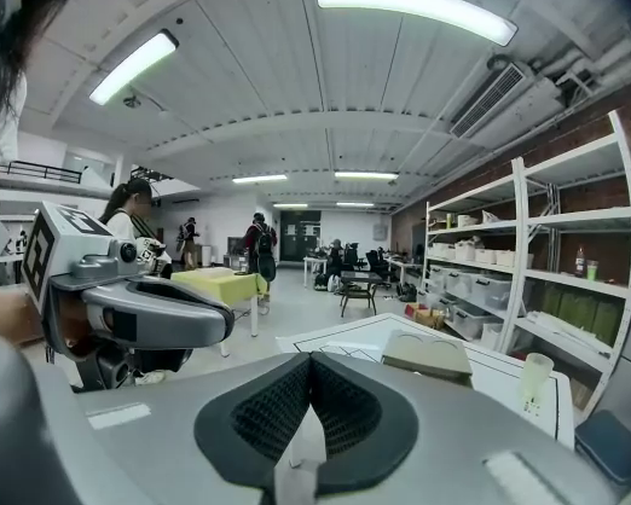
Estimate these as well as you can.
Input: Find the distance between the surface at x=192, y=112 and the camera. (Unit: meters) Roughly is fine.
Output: 1.86 meters
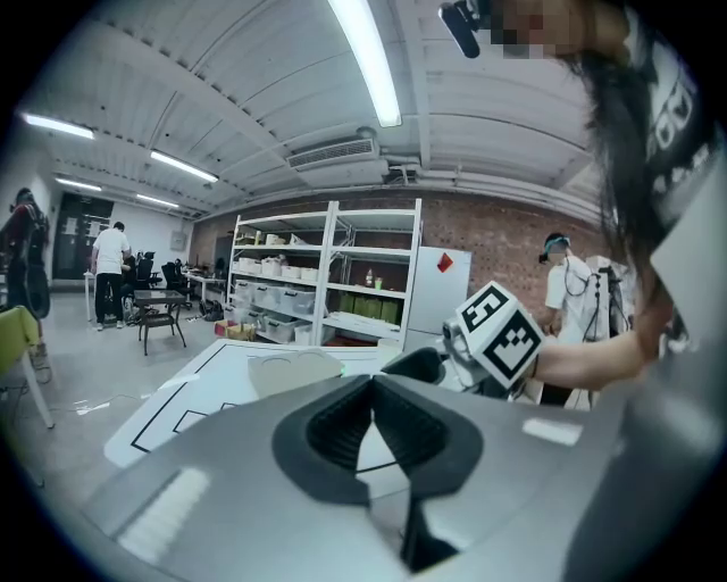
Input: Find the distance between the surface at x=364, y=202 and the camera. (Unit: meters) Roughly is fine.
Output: 2.47 meters
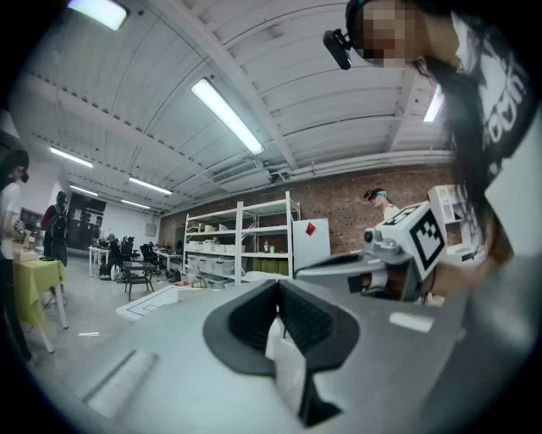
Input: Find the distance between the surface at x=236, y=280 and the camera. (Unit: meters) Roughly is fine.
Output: 2.07 meters
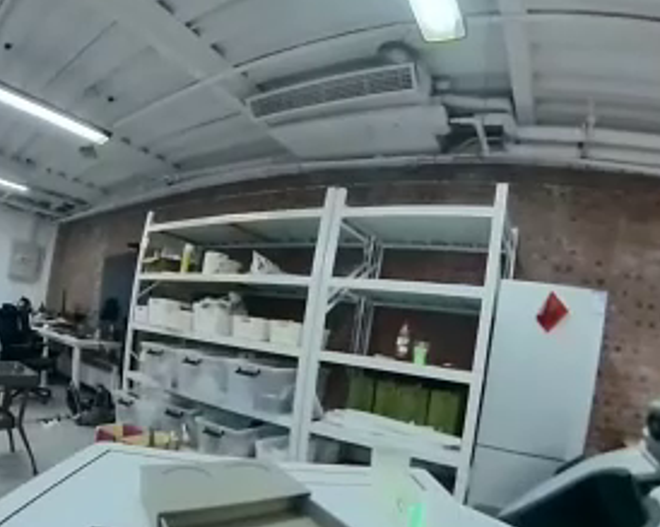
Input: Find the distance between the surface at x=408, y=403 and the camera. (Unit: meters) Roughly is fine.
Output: 1.96 meters
